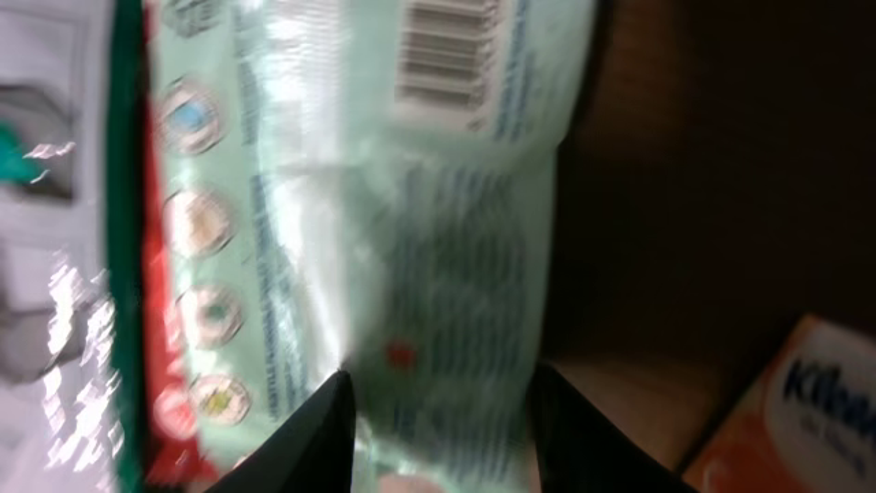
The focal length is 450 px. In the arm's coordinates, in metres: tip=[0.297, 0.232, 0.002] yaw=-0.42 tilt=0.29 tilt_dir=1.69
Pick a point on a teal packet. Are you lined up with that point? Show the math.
Teal packet: pixel (363, 118)
Going straight down, the gripper lands at: (436, 395)
Offset right in the picture ≈ -0.015 m
Offset up in the picture ≈ 0.060 m
Picture right, in the arm's axes = (cos(yaw), sin(yaw)) = (cos(-0.42), sin(-0.42)) = (0.913, -0.408)
Picture up, in the arm's axes = (-sin(yaw), cos(yaw)) = (0.408, 0.913)
Move = offset right · picture right + offset up · picture up = -0.015 · (0.913, -0.408) + 0.060 · (0.408, 0.913) = (0.011, 0.061) m
New position = tip + move = (0.297, 0.232) + (0.011, 0.061) = (0.308, 0.293) m
Length of the move = √(0.011² + 0.061²) = 0.062 m
Lined up (within 0.02 m)? 0.062 ≥ 0.02, so no
